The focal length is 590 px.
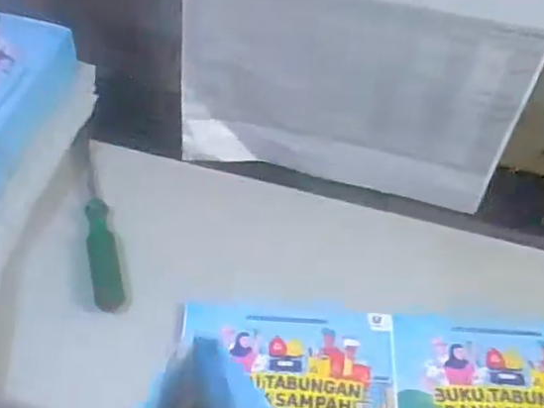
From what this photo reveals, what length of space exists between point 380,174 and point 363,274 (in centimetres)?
10.5

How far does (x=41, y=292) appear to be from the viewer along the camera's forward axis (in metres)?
0.438

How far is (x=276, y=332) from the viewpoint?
1.423ft

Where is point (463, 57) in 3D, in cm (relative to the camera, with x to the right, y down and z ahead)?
(14.9, -11.1, 52.1)

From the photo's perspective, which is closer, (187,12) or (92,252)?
(92,252)

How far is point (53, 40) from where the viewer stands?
0.464 metres

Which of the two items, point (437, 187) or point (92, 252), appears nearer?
point (92, 252)

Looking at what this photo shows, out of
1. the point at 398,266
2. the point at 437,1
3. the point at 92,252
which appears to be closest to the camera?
the point at 92,252

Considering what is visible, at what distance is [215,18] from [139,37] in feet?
0.263

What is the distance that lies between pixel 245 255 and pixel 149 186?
0.422 ft

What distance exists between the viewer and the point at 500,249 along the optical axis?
1.865ft

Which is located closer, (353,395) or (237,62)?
(353,395)

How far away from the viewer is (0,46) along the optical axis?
0.458 metres

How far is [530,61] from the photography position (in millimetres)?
511

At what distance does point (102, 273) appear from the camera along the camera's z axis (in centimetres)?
44.8

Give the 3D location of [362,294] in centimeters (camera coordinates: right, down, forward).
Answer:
(9.4, 9.7, 63.4)

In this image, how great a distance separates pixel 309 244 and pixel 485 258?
17.2 cm

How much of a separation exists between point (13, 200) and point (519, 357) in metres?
0.397

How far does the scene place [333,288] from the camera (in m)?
0.641

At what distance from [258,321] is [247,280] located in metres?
0.164

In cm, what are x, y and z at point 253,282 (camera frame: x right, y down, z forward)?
(-1.9, 8.0, 59.7)

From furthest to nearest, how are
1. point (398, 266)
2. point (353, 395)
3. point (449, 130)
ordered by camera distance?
point (398, 266) → point (449, 130) → point (353, 395)

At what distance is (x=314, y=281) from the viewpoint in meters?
0.645
